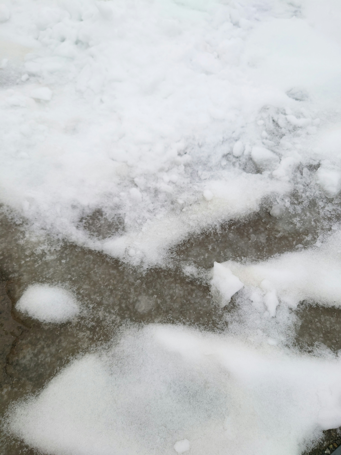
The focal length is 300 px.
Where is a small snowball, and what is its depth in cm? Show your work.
Position in the image: (48, 303)
Endpoints: (19, 300), (78, 307)
Size in the image = sqrt((78 - 19)^2 + (307 - 300)^2) = 59 px
True size: about 14.0 cm
Distance from the camera = focal length * true size / size in the image = 300 * 14.0 / 59 = 71.2 cm
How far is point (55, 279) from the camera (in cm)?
73.2
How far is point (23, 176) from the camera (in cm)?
82.3
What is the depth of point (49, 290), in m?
0.719
